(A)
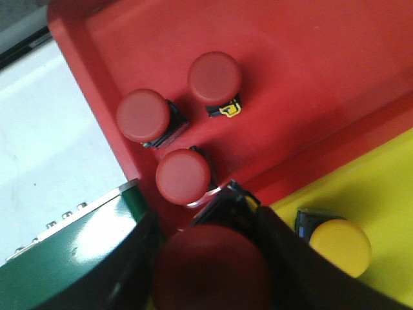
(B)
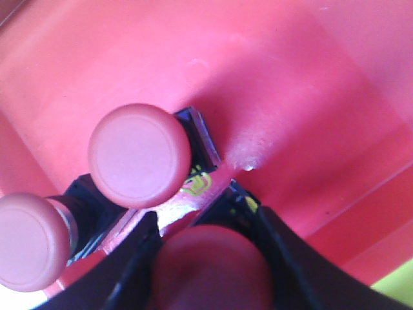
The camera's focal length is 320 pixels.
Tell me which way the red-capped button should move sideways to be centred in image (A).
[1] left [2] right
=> 2
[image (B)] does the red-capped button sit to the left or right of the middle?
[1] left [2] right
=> 1
